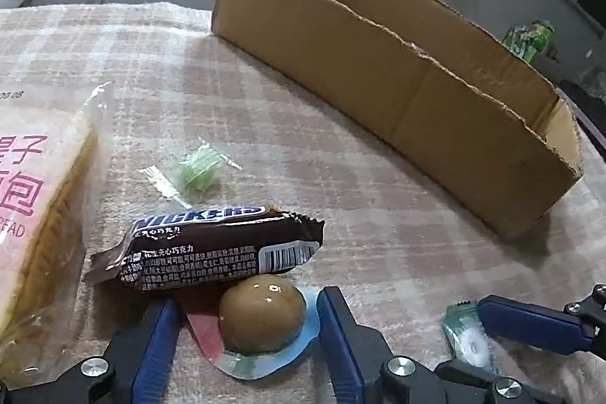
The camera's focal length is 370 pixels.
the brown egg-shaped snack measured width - 1.1 inches.
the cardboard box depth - 6.4 inches.
